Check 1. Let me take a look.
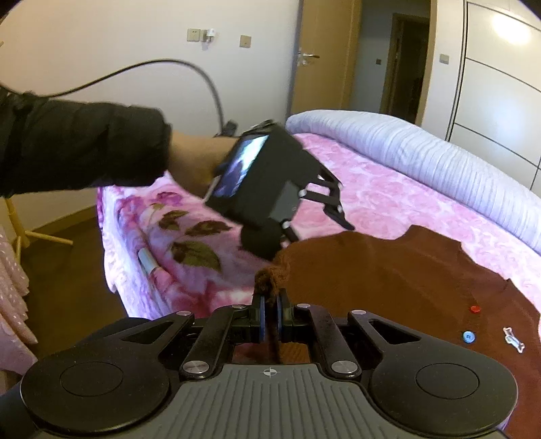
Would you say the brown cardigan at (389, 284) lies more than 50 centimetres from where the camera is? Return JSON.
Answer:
{"answer": false}
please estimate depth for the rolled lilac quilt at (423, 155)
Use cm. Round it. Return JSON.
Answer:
{"answer_cm": 72}
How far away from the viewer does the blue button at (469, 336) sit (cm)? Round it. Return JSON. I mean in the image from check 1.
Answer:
{"answer_cm": 23}
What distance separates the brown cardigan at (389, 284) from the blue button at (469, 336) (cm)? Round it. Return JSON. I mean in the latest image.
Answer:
{"answer_cm": 13}
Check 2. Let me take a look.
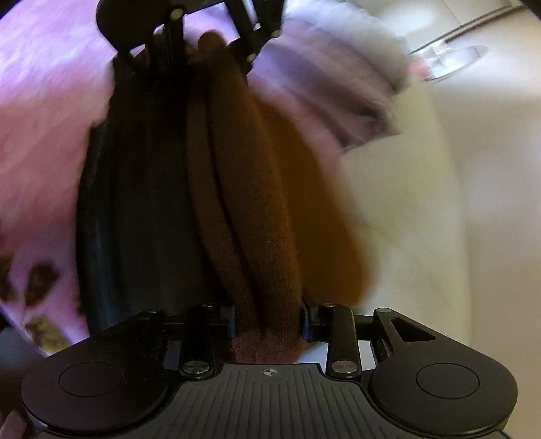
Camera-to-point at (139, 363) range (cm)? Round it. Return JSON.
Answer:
{"answer_cm": 5}
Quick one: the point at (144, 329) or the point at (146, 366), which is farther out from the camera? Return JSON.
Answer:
{"answer": "point at (144, 329)"}
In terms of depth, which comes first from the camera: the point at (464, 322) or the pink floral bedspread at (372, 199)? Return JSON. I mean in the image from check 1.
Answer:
{"answer": "point at (464, 322)"}
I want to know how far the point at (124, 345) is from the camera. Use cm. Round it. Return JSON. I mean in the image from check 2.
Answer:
{"answer_cm": 6}
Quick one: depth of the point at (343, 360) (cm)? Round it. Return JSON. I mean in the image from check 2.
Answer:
{"answer_cm": 6}
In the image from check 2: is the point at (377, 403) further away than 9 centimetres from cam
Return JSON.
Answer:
{"answer": false}
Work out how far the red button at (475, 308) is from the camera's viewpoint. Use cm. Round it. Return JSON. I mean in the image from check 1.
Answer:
{"answer_cm": 27}
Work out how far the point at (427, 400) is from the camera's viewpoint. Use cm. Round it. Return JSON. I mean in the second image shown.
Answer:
{"answer_cm": 4}
